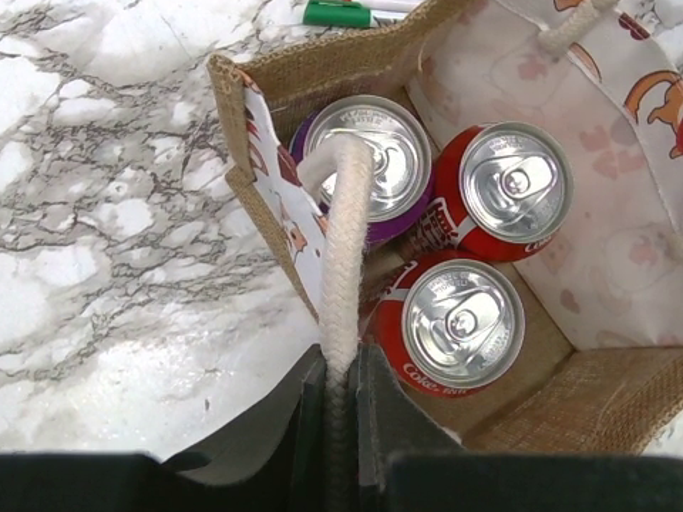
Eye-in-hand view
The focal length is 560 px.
what's the real distance the point at (279,262) to the point at (353,162)
Answer:
Approx. 19.6 centimetres.
Please tell me whether the point at (279,262) or the point at (641,171) is farther from the camera.
Answer:
The point at (279,262).
Give me the range from the camera to the point at (353,162).
Answer:
Approx. 13.7 centimetres.
